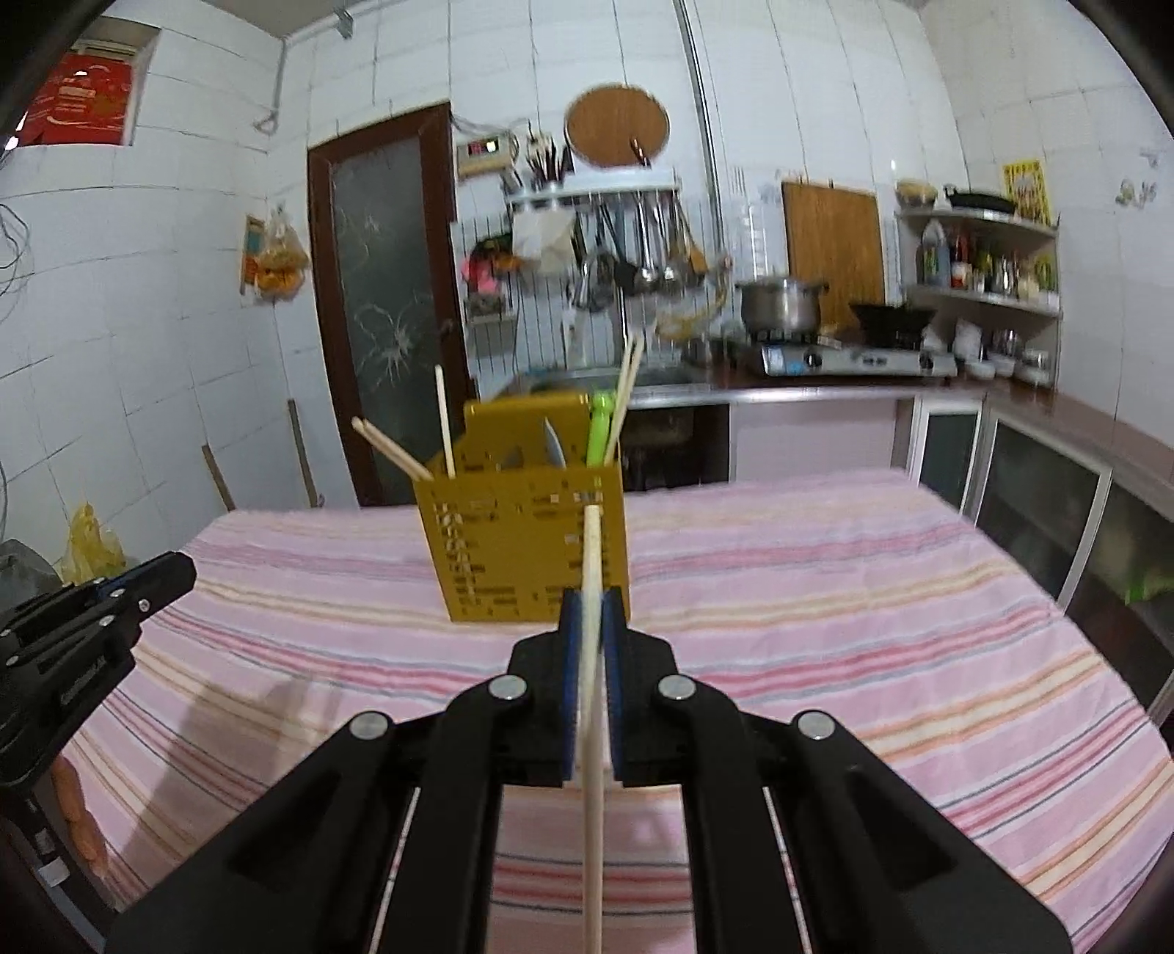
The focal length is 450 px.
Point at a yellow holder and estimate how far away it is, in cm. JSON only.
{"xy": [529, 551], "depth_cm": 32.6}
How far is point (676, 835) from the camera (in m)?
0.171
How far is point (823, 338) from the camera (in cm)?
121.4
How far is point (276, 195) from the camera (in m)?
1.292
